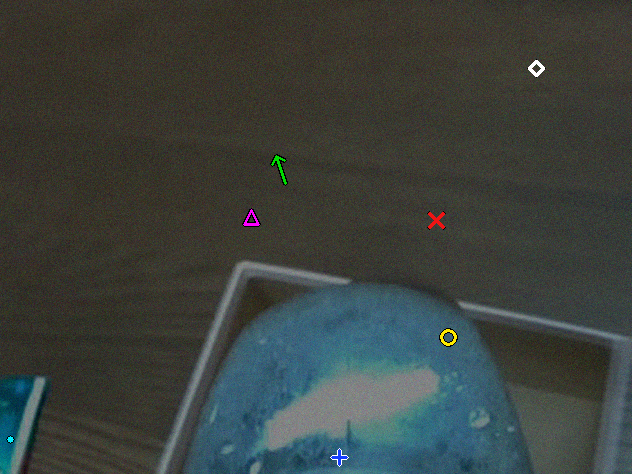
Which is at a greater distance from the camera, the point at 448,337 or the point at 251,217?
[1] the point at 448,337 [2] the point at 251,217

[2] the point at 251,217

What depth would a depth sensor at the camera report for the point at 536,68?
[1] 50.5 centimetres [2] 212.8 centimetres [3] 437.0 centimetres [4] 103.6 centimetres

[1] 50.5 centimetres

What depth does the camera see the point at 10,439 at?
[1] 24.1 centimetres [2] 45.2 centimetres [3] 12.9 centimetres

[2] 45.2 centimetres

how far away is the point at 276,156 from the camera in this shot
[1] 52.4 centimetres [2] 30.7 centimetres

[1] 52.4 centimetres

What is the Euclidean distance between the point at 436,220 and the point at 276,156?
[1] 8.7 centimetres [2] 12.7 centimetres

[2] 12.7 centimetres

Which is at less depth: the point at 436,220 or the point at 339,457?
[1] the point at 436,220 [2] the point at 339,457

[2] the point at 339,457

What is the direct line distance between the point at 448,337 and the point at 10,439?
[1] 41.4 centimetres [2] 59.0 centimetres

[1] 41.4 centimetres

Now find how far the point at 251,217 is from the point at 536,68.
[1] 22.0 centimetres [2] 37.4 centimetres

[1] 22.0 centimetres

